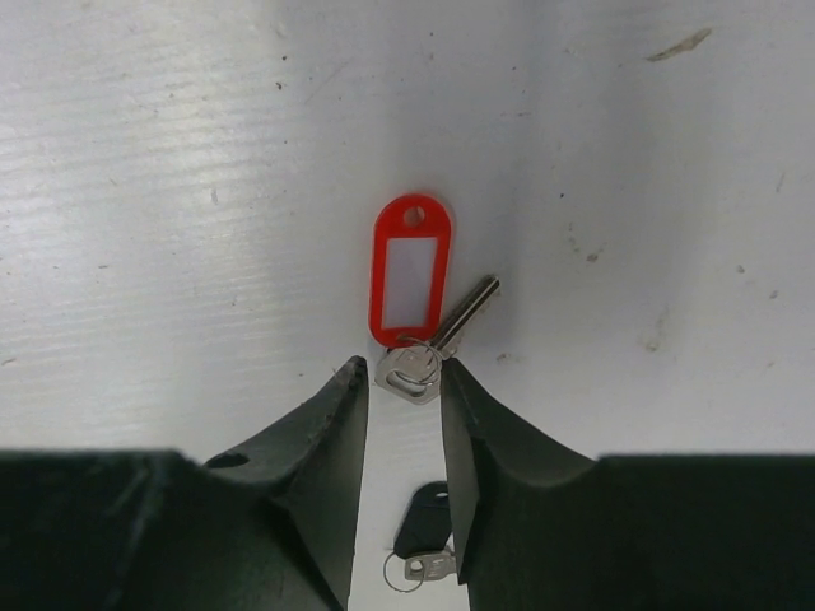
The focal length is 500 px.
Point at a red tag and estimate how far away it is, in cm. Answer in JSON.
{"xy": [414, 228], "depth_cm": 13.8}
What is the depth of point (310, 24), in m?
0.114
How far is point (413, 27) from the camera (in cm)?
11.5
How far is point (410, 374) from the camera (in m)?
0.164
